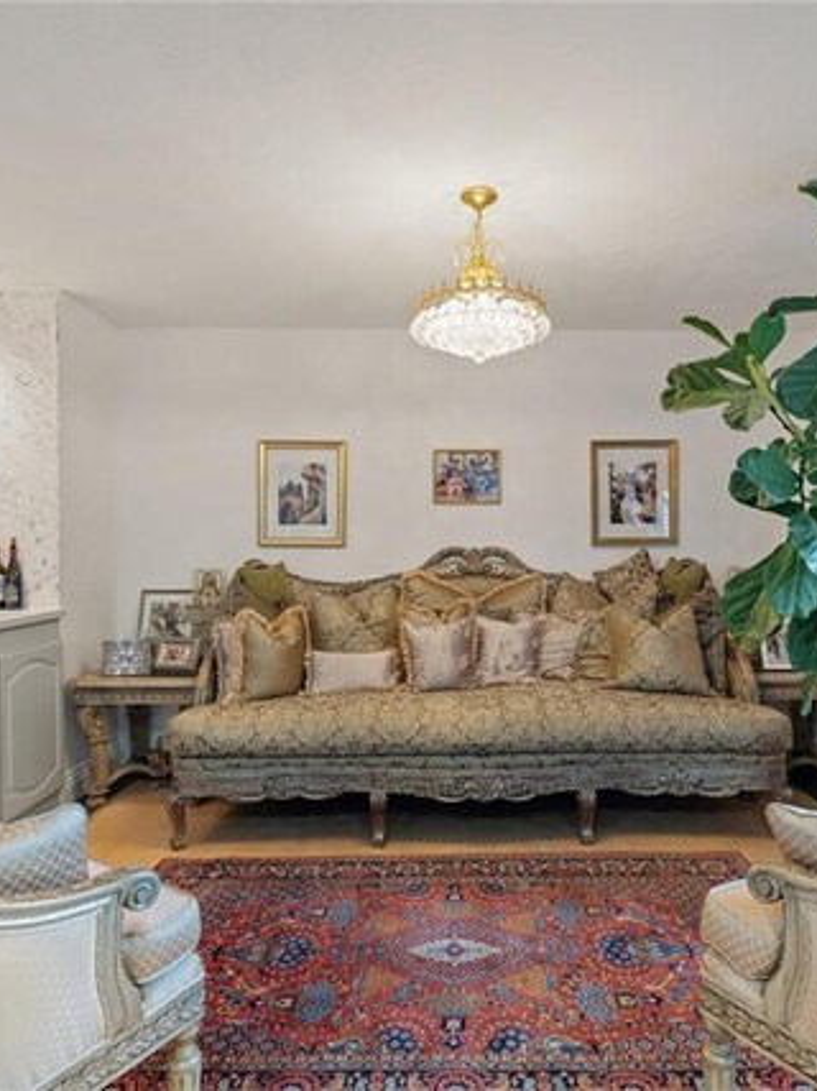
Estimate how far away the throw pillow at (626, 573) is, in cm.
355.9
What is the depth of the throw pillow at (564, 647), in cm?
326.8
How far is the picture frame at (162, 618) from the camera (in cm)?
363.7
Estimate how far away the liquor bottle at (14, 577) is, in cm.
303.3
